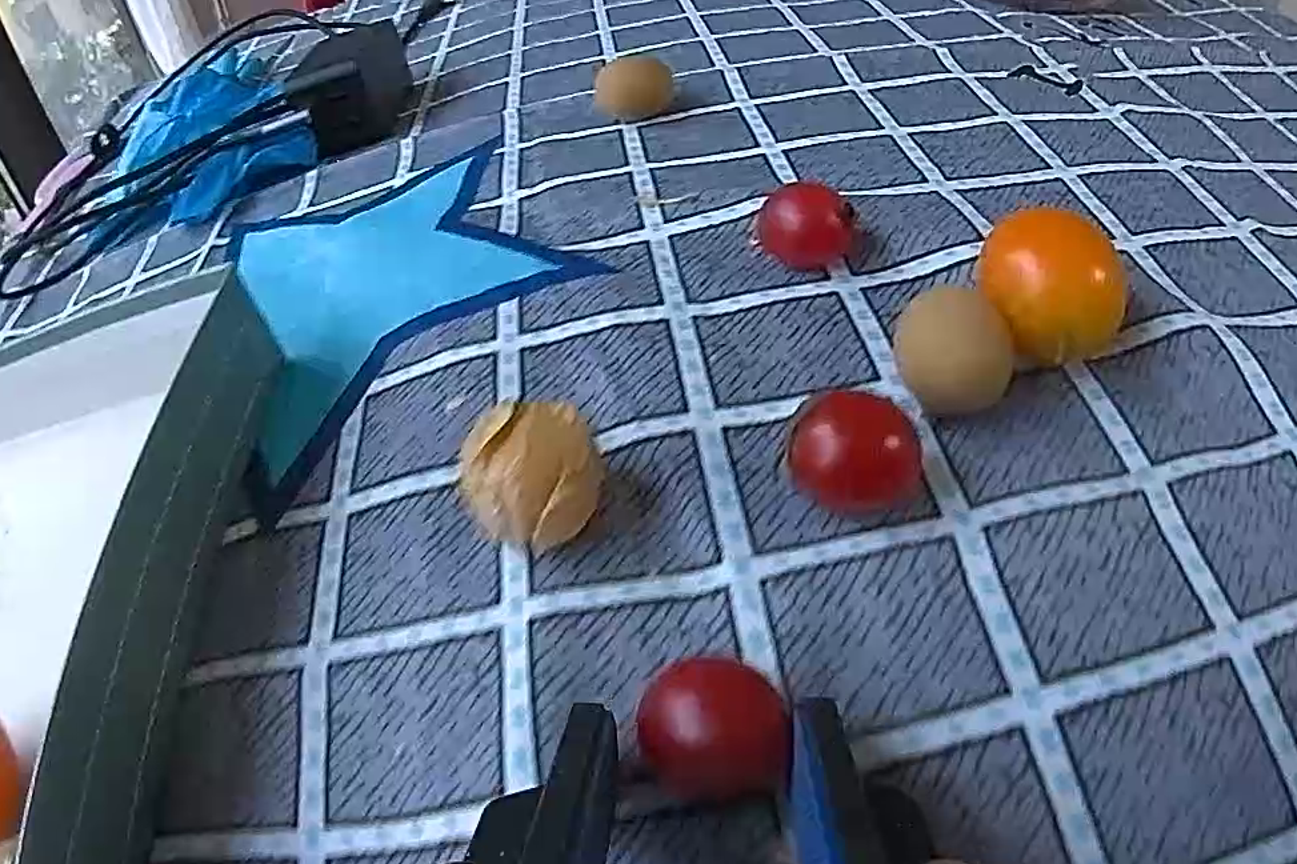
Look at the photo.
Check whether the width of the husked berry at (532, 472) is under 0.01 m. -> no
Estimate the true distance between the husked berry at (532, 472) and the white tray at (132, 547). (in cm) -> Approximately 8.6 cm.
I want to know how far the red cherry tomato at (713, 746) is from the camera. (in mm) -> I'd say 113 mm.
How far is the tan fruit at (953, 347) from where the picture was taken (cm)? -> Somewhere near 15.3 cm.
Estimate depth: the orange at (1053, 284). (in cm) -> I'd estimate 15.3 cm.
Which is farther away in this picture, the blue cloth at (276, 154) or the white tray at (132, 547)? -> Probably the blue cloth.
